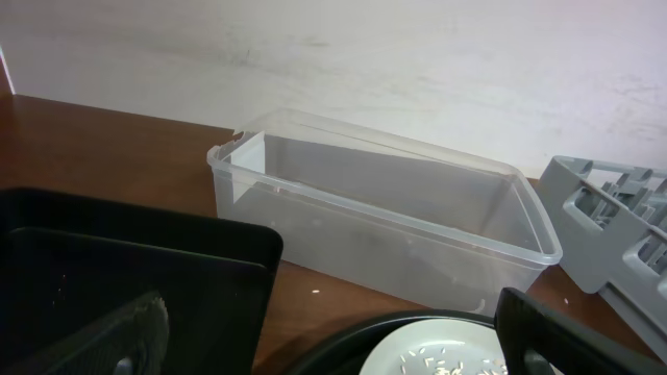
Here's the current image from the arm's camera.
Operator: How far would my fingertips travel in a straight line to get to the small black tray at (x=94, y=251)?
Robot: 30.9 centimeters.
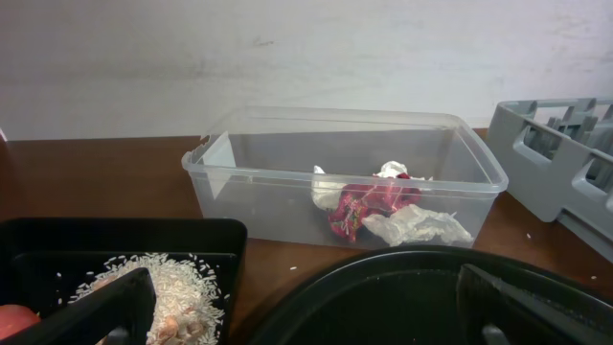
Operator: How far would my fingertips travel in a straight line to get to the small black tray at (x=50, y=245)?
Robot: 36.4 centimeters.
